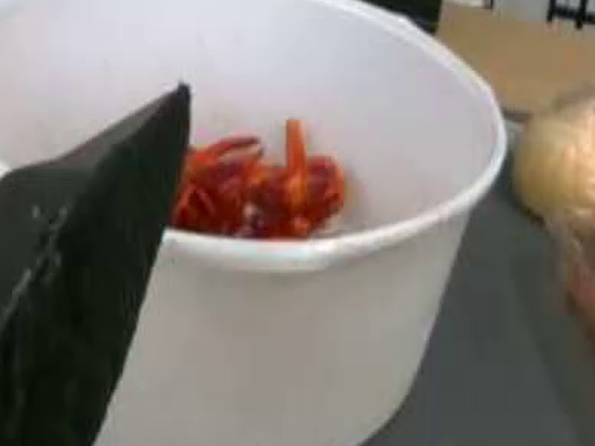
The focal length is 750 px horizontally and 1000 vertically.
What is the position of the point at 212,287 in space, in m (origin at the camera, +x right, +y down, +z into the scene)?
(-0.024, 0.014, 0.229)

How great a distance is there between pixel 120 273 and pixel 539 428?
0.258m

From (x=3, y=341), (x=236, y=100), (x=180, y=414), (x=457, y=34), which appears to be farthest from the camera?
(x=457, y=34)

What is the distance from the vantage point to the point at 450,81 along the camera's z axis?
1.158ft

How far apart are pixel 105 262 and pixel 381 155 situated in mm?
291

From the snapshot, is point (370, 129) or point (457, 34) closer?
point (370, 129)

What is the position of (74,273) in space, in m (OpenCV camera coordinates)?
(-0.026, 0.004, 0.095)

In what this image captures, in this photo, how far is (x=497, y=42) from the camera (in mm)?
732

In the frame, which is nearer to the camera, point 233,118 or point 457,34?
point 233,118

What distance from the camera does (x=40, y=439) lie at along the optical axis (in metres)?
0.091

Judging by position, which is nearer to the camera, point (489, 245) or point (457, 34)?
point (489, 245)

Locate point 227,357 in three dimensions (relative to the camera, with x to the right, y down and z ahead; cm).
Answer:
(-2.1, 3.1, 24.5)

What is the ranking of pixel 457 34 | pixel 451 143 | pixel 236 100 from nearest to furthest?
1. pixel 451 143
2. pixel 236 100
3. pixel 457 34

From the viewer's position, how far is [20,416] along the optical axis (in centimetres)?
8.6

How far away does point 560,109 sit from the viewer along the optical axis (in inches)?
17.92

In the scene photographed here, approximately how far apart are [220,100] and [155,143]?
30.8 cm

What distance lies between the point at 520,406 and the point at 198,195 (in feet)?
0.555

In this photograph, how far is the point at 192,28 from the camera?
41.1cm

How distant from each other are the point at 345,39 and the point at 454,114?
0.082 m

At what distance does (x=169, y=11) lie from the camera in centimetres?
40.4

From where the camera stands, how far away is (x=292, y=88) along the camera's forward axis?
16.43 inches

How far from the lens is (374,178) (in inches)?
15.19

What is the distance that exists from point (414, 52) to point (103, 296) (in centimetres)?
29.3
